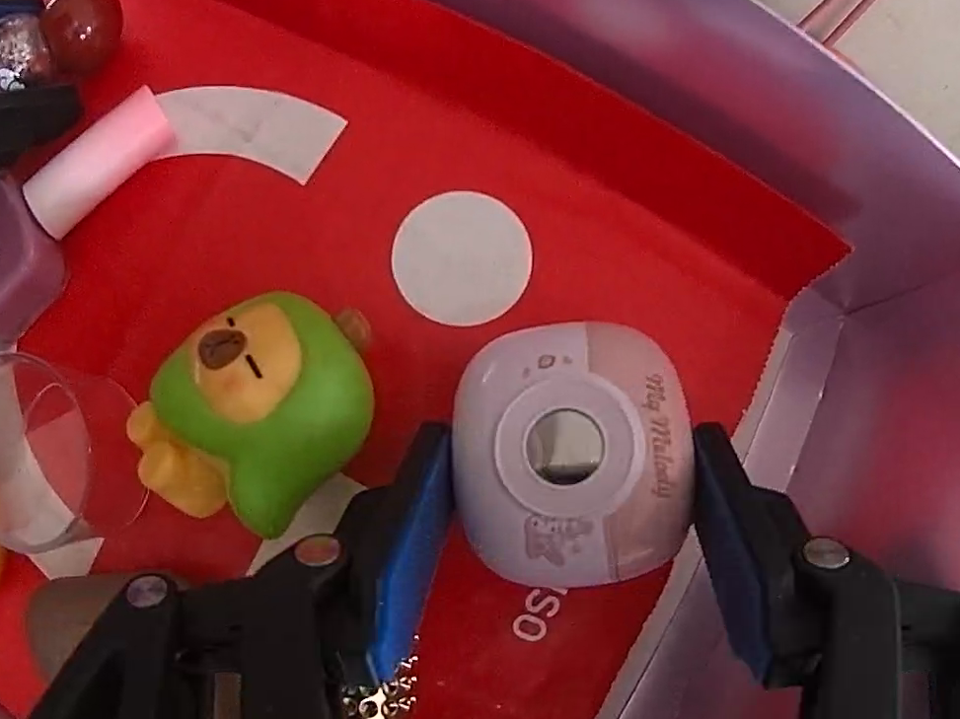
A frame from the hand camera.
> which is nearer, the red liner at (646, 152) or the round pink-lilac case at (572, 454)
round pink-lilac case
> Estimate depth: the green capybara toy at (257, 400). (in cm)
8.7
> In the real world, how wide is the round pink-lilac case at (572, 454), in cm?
4.2
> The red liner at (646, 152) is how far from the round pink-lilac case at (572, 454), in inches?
2.7
